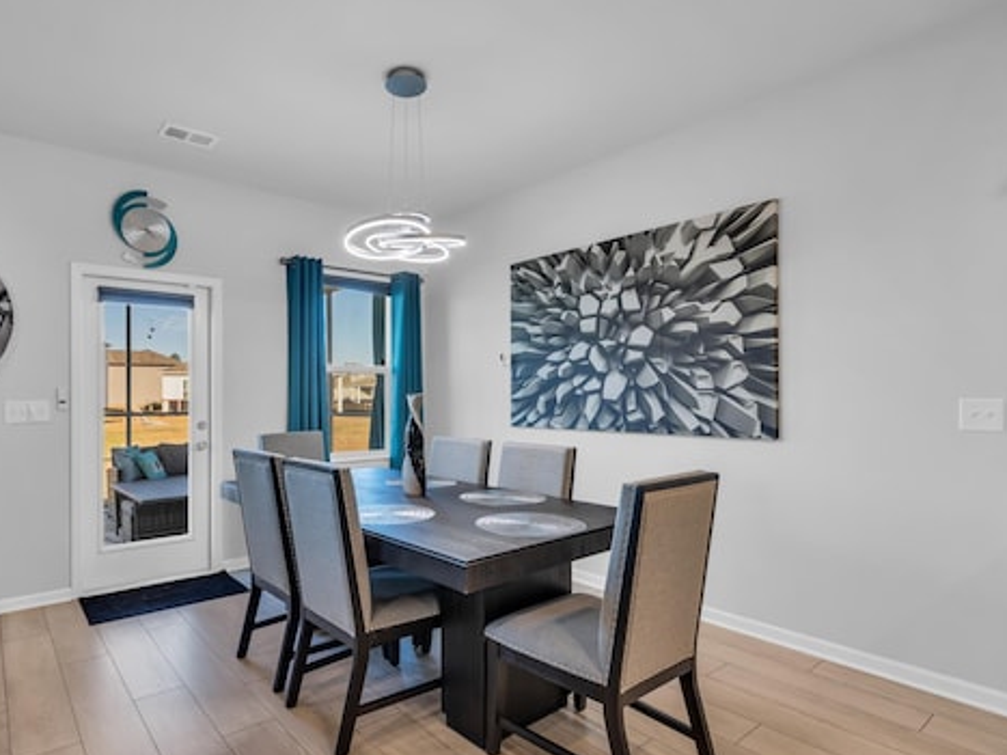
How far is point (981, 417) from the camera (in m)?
2.357
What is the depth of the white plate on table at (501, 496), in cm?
273.2
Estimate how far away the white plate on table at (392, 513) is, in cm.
239.8
